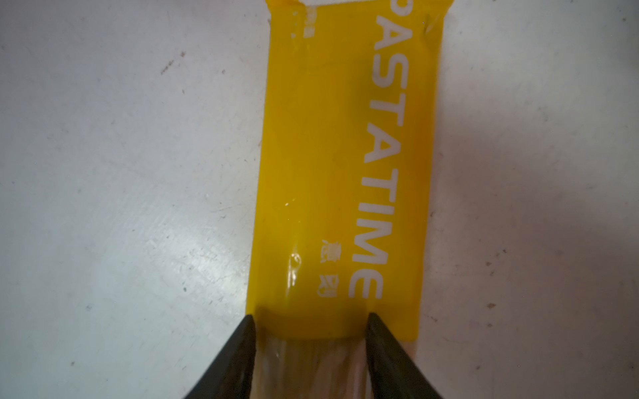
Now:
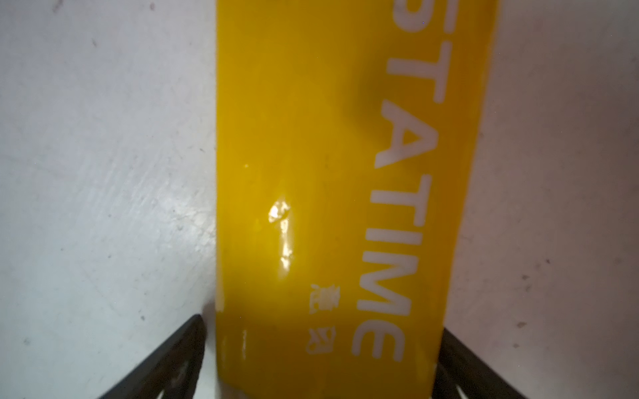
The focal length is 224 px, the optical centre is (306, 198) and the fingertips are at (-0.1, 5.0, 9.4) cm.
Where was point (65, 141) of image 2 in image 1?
[151, 152]
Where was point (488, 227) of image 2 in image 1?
[454, 222]
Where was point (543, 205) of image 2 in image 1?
[494, 207]
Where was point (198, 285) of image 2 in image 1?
[233, 261]
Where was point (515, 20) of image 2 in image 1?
[456, 84]
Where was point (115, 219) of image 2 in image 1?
[176, 208]
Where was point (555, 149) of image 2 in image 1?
[495, 166]
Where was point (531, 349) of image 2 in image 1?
[501, 328]
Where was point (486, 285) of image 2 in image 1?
[458, 270]
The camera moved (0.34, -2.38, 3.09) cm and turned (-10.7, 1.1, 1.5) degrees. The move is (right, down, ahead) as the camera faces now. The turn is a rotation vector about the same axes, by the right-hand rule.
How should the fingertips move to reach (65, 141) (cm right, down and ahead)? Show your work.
Match in image 1: (151, 152)
Lens distortion: small
Corrected for the turn = (151, 152) rotated by (10.7, -1.1, -1.5) degrees = (134, 110)
Shift in x = 134 − 65 = 69 px
Pixels from centre = 134 − 306 = -172 px
Depth = (focal length × move right − pixels from centre × move ahead) / shift = (224 × 0.34 − (-172) × 3.09) / 69 = (76.16 − (-531.48)) / 69 = 607.64 / 69 = 8.8 cm
Right of the camera = (x − centre x) × depth / focal length = (65 − 306) × 8.8 / 224 = -9.5 cm
Down from the camera = (y − centre y) × depth / focal length = (141 − 198) × 8.8 / 224 = -2.2 cm
Offset = (right, down, depth) − fingertips = (-9.5, -2.2, 8.8) − (-0.1, 5.0, 9.4) = (-9.4, -7.2, -0.6) cm
If I closed now, would that point be between the fingertips? no
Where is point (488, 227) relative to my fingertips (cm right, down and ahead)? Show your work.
Match in image 1: (454, 222)
Lens distortion: small
Corrected for the turn = (454, 222) rotated by (10.7, -1.1, -1.5) degrees = (448, 176)
Shift in y = 176 − 227 = -51 px
Pixels from centre = 176 − 198 = -22 px
Depth = (focal length × move down − pixels from centre × move ahead) / shift = (224 × (-2.38) − (-22) × 3.09) / (-51) = (-533.12 − (-67.98)) / (-51) = -465.14 / (-51) = 9.1 cm
Right of the camera = (x − centre x) × depth / focal length = (488 − 306) × 9.1 / 224 = 7.4 cm
Down from the camera = (y − centre y) × depth / focal length = (227 − 198) × 9.1 / 224 = 1.2 cm
Offset = (right, down, depth) − fingertips = (7.4, 1.2, 9.1) − (-0.1, 5.0, 9.4) = (7.5, -3.8, -0.3) cm
If I closed now, would that point be between the fingertips? no
